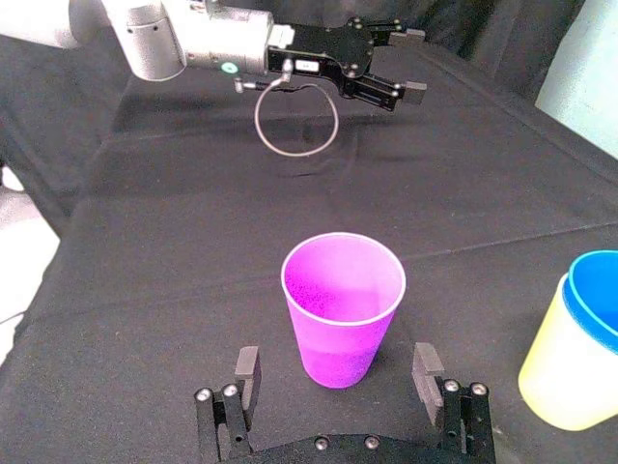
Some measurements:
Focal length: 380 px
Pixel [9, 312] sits 101 cm from the camera.
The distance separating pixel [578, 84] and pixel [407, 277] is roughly 76 cm.
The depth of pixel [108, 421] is 22 cm.
